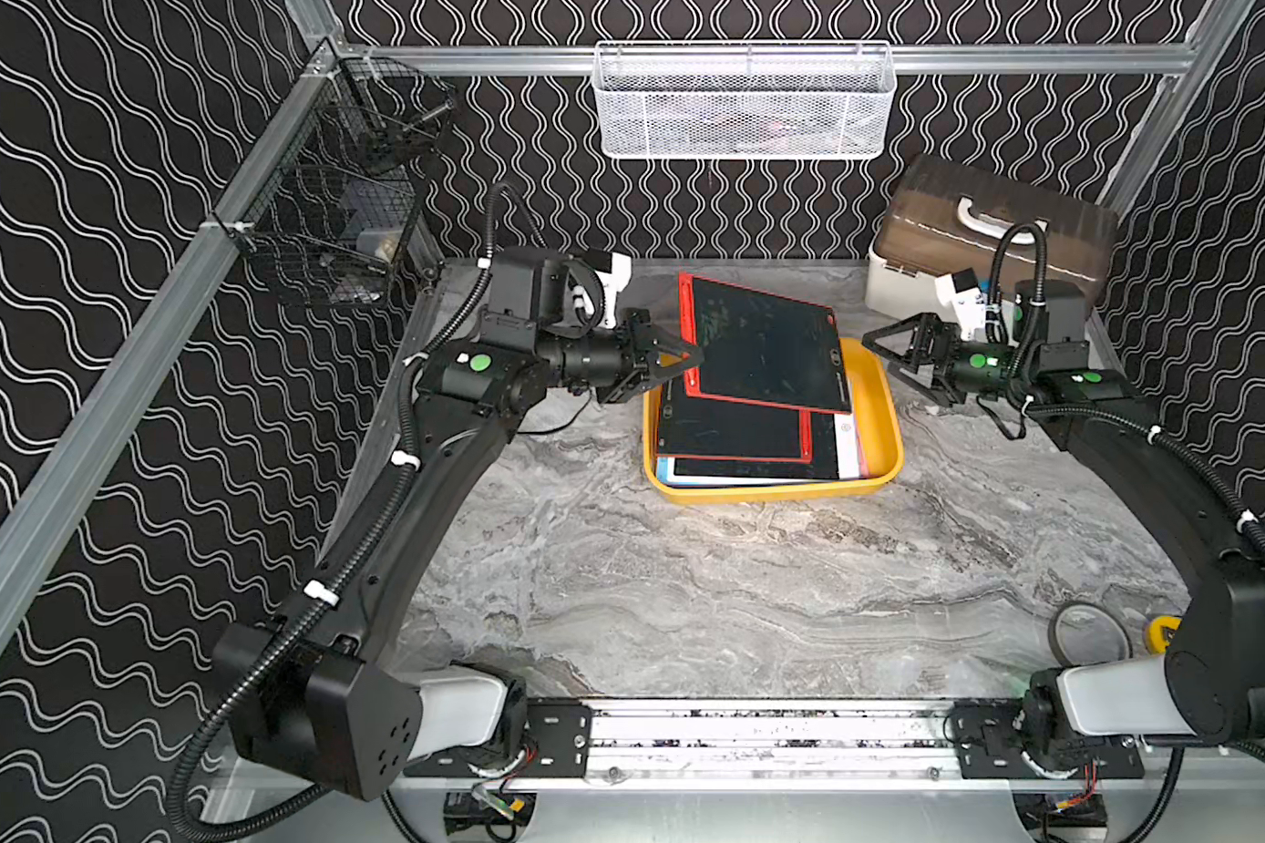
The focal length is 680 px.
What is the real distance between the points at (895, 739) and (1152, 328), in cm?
72.9
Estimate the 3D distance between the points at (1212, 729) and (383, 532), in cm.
56.0
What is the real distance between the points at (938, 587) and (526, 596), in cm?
52.5
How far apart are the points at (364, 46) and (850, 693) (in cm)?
105.1
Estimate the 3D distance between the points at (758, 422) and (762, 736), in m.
0.39
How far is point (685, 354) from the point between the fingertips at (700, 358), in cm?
1.6
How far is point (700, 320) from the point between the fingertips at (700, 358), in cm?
4.8
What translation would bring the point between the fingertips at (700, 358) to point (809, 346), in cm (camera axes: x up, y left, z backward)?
1.1, -12.7, -10.1
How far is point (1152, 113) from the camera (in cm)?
101.9
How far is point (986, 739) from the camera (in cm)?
75.4
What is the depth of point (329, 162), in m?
0.96
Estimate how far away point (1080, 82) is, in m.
1.00
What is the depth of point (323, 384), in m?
0.94
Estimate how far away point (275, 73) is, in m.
0.84
